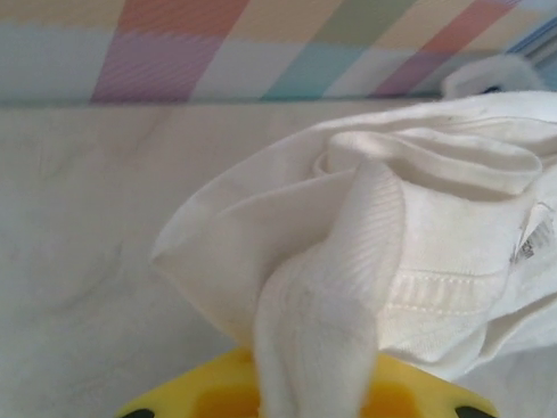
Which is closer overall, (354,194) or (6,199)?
(354,194)

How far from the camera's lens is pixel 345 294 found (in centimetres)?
7.0

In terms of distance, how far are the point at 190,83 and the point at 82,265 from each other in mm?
181

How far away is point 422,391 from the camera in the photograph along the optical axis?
68mm

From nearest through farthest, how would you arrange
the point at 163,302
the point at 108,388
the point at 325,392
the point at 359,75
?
1. the point at 325,392
2. the point at 108,388
3. the point at 163,302
4. the point at 359,75

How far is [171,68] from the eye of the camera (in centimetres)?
36.3

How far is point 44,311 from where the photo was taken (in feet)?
0.943

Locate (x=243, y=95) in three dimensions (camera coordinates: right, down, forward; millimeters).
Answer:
(-35, -115, 449)

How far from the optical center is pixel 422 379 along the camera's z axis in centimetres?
7.1

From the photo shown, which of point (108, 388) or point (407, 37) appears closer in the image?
point (108, 388)

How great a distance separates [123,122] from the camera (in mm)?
364

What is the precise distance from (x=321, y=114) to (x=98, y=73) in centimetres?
24.4

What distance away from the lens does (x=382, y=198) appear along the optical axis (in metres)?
0.080

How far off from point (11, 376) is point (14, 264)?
0.217 feet

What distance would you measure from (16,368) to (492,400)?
0.443m

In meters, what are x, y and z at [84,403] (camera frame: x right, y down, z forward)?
(-0.118, 0.119, 0.281)

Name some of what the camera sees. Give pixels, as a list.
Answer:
- small tag (533, 240)

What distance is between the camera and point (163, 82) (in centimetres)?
37.7
